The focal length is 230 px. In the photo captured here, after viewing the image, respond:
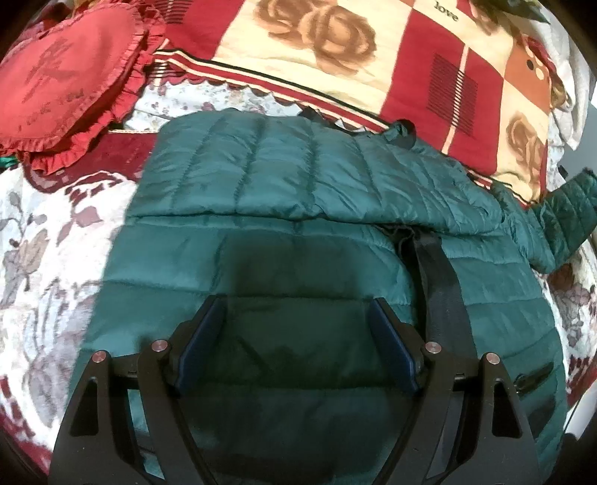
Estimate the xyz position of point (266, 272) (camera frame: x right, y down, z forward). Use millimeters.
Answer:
(-16, 15, 126)

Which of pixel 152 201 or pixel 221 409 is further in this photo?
pixel 152 201

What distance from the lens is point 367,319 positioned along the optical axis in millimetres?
114

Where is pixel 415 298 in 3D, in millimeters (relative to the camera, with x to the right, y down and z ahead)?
(75, 34, 128)

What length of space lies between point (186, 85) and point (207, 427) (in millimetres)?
398

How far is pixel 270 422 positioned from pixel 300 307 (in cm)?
6.0

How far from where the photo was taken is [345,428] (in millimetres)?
77

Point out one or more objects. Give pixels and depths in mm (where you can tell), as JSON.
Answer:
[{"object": "red heart-shaped cushion", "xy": [67, 78]}, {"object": "dark strap", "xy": [440, 284], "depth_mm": 134}, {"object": "dark green quilted puffer jacket", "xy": [298, 186], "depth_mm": 157}, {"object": "red-and-cream rose blanket", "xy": [336, 44]}, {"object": "floral bed cover", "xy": [45, 242]}]

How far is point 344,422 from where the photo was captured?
3.12 inches

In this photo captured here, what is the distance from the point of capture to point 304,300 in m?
0.117

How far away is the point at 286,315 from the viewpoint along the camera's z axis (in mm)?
111

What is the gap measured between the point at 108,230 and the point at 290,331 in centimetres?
18.2

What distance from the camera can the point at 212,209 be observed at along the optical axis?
0.146m

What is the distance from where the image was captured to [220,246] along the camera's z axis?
0.132 m

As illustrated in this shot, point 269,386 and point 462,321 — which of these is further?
point 462,321

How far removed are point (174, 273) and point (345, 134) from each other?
0.217m

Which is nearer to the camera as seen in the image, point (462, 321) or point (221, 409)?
point (221, 409)

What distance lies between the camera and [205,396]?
82mm
